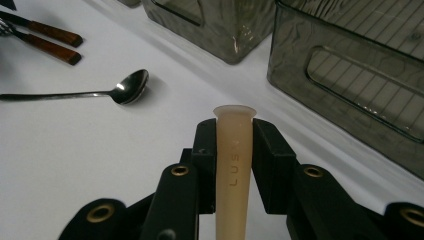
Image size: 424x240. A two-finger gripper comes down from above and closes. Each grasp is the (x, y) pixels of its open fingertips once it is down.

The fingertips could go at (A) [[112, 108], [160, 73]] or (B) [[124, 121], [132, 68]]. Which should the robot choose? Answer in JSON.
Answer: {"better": "B", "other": "slips"}

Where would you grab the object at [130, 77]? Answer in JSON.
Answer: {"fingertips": [[131, 71], [143, 112]]}

